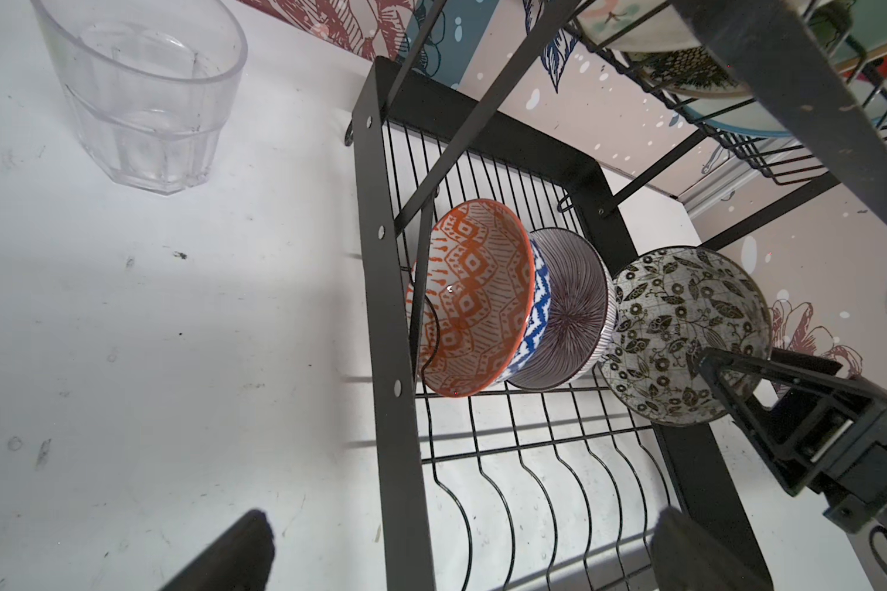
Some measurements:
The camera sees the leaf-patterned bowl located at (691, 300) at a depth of 30.5 centimetres.
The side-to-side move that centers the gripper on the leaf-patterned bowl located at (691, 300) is 18.2 centimetres right.
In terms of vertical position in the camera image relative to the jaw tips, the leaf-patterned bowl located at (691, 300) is further up.
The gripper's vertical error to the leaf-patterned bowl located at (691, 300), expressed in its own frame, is 4.9 centimetres down.
